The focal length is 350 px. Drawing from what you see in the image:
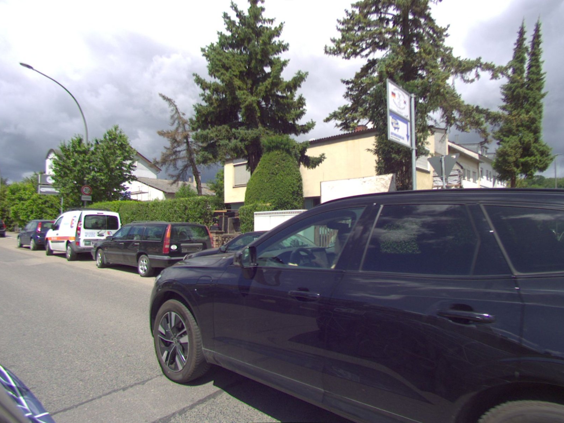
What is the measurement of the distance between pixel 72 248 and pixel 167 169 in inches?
257

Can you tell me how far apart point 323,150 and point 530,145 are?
1082cm

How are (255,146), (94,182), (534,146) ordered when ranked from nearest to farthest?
(255,146)
(534,146)
(94,182)

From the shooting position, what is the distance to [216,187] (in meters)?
31.2

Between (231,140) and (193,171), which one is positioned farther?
(193,171)

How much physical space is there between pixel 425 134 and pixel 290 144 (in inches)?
178

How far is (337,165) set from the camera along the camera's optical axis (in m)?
20.7

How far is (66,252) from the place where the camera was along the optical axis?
12898 mm

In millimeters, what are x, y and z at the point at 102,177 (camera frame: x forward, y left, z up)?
(22309, 11242, 2098)

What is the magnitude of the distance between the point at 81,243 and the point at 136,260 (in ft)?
14.5

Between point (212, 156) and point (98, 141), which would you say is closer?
point (212, 156)

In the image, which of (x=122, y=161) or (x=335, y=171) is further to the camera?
(x=122, y=161)

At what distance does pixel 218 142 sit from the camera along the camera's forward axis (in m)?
15.2

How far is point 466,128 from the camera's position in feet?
44.7

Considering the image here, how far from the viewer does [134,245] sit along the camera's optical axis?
31.0 ft

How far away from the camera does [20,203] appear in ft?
112

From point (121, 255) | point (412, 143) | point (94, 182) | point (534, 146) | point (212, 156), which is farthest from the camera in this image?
point (94, 182)

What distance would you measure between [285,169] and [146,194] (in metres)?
30.9

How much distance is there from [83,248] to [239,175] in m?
15.3

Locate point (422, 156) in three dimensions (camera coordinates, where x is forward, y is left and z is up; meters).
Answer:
(10.25, -4.15, 1.58)

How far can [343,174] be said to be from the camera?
20351 mm

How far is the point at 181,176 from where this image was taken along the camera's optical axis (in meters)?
18.8

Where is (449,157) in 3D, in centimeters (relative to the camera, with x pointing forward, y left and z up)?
(930, -450, 141)
